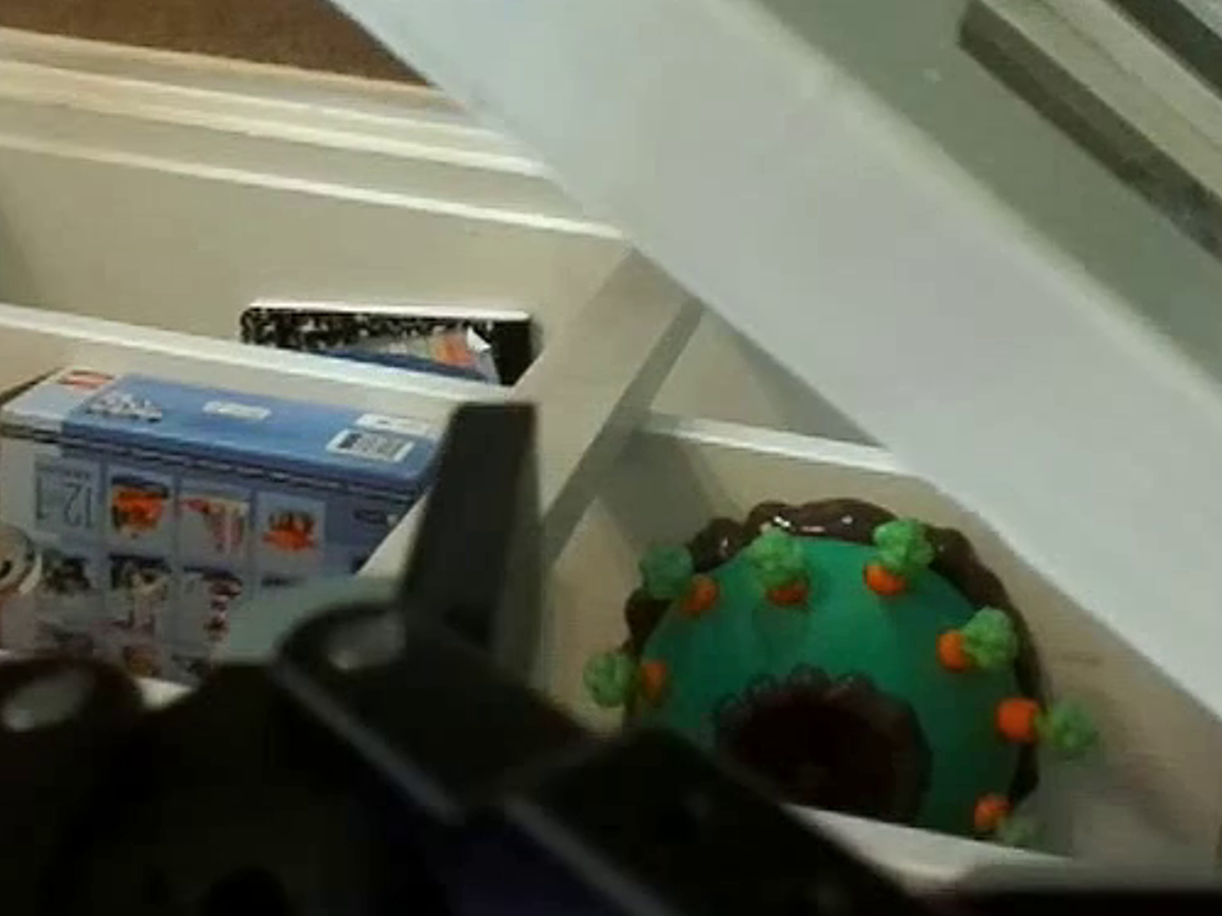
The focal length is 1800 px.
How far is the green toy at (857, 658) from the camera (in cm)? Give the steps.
True size ≈ 19.3 cm
Edges: (648, 561), (1068, 757)
Apparent size = √((1068 - 648)² + (757 - 561)²) = 463 px
Depth = focal length · true size / apparent size = 1800 · 19.3 / 463 = 75.0 cm
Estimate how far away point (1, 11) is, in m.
1.234
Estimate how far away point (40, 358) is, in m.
0.838
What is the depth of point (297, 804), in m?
0.113
